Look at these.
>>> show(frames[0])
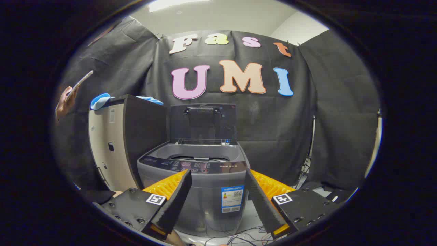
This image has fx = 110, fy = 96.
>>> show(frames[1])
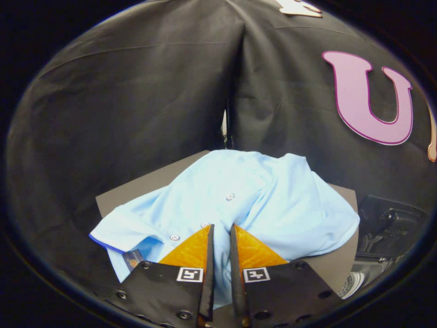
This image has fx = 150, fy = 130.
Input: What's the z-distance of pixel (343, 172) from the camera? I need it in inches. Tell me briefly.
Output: 14in.
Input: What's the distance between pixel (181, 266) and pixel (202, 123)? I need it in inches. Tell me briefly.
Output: Around 20in, point to point.
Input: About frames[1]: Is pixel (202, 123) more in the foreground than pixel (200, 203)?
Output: no
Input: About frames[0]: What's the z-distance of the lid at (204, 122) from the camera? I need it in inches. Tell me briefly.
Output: Somewhere near 25in.
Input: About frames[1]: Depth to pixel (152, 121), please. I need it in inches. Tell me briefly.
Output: Somewhere near 17in.
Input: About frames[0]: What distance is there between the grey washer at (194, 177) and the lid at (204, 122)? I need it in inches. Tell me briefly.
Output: It's about 17in.
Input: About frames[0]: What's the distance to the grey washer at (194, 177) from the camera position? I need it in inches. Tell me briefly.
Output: It's about 10in away.
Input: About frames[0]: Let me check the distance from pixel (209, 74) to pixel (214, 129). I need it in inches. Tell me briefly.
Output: Approximately 19in.
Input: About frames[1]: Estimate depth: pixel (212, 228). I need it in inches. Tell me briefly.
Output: Its depth is about 5in.
